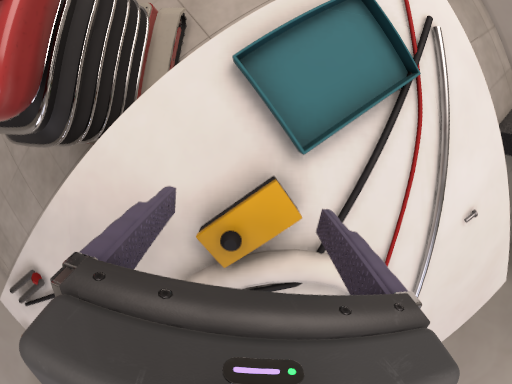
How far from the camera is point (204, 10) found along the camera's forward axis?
0.848 meters

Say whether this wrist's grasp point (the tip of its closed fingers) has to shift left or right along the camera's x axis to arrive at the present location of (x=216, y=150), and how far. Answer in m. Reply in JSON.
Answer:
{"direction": "left", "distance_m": 0.045}

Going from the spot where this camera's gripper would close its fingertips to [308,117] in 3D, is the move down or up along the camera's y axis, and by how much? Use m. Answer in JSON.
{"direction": "up", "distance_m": 0.114}

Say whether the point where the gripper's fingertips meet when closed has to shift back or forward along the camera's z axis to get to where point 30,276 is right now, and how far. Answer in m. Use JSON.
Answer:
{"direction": "forward", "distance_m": 0.138}

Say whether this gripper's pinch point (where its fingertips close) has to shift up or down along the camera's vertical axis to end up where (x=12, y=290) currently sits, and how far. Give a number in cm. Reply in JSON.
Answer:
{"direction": "down", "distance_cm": 25.2}

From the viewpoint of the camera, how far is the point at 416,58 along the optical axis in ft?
0.869

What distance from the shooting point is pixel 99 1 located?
378 mm

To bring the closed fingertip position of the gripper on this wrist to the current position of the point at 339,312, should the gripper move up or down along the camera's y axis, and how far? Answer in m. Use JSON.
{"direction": "down", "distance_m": 0.023}

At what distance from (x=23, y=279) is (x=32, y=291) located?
3.6 centimetres

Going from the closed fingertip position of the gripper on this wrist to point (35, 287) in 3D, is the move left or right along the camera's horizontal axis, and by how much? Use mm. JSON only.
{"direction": "left", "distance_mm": 503}

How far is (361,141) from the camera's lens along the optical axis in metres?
0.312

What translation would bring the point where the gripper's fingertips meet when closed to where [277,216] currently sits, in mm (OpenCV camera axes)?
(34, 14, 94)

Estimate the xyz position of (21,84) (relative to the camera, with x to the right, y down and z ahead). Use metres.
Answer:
(-0.382, -0.175, 0.226)

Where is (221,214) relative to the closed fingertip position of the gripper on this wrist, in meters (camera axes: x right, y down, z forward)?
(-0.040, 0.014, 0.114)

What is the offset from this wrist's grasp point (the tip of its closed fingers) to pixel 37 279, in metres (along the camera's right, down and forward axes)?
(-0.485, 0.180, 0.146)

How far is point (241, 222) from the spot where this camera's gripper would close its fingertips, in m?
0.098

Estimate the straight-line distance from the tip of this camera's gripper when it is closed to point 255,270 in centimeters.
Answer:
15.2

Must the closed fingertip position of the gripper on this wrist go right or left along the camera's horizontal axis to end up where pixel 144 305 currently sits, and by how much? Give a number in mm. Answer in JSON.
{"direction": "left", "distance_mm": 25}

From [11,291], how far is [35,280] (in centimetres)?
19.9
